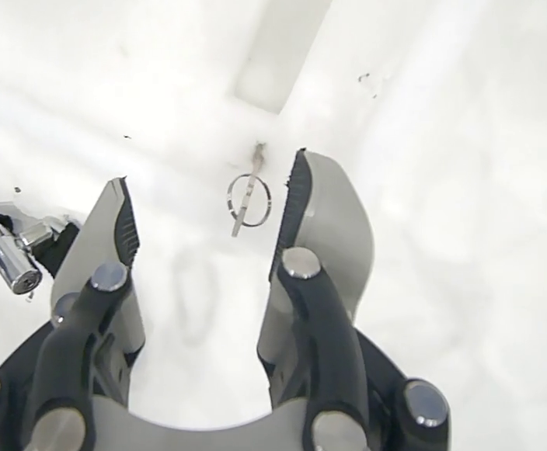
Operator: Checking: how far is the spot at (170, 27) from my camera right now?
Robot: Approx. 14.3 centimeters.
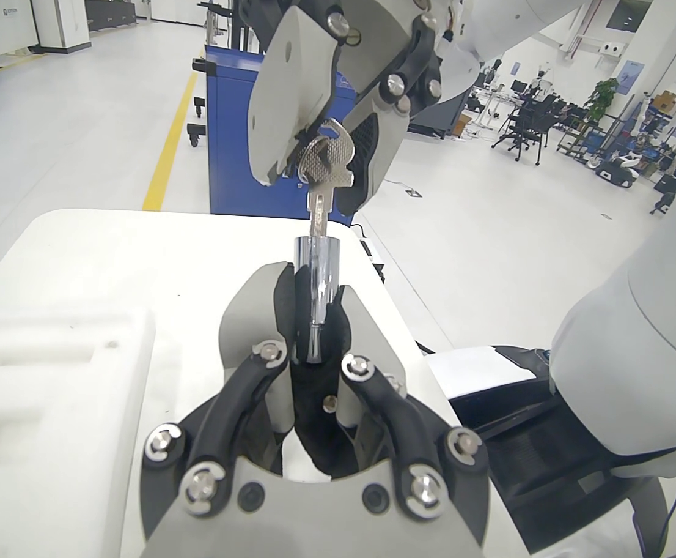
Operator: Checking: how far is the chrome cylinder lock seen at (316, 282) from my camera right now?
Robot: Approx. 11.4 centimeters.
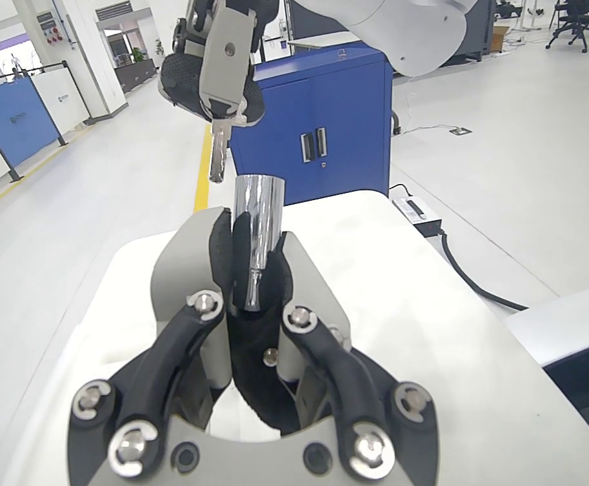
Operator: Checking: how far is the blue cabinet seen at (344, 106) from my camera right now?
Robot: Approx. 113.4 centimeters.
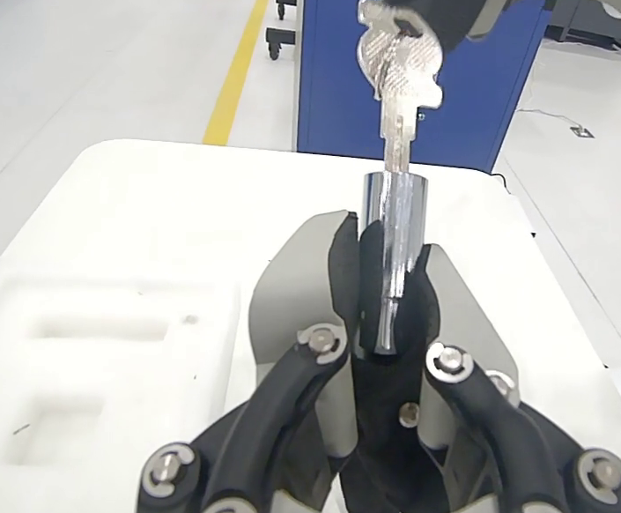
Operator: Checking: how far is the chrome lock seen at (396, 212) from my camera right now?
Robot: Approx. 11.3 centimeters.
